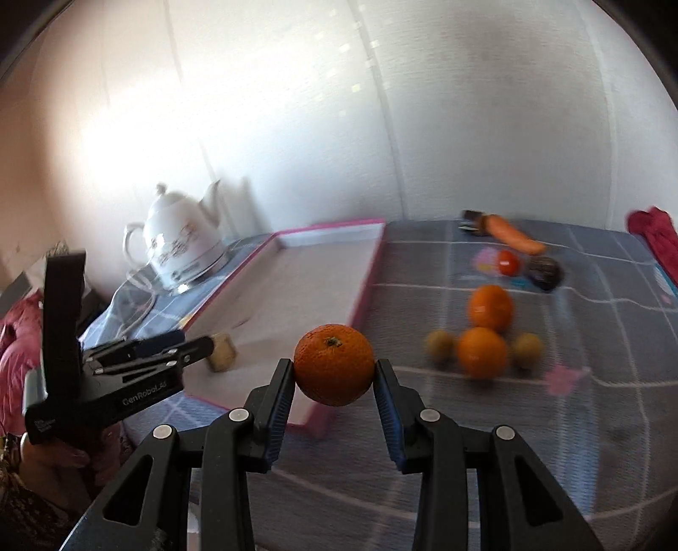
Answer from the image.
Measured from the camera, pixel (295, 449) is 15 cm away.
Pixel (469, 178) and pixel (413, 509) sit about 41 cm from each other.
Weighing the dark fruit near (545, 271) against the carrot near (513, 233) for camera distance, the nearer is the dark fruit.
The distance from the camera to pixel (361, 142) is 36 cm.
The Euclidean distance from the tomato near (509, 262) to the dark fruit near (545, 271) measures 4 cm.
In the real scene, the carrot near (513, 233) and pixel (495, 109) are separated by 19 cm, point to point.
